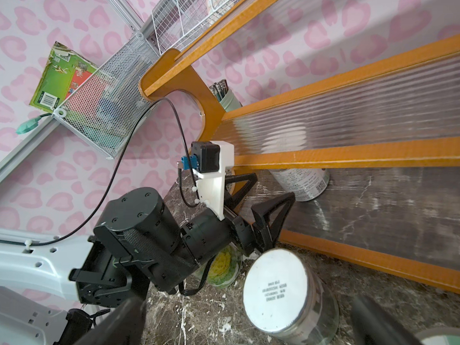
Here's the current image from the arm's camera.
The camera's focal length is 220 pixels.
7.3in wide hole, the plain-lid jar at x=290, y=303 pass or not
yes
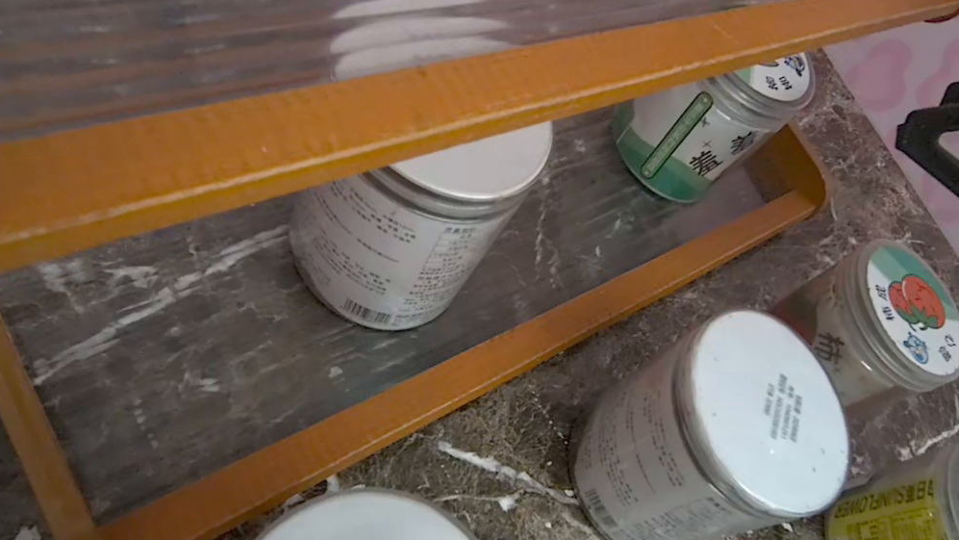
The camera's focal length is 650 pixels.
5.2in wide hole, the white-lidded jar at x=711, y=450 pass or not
yes
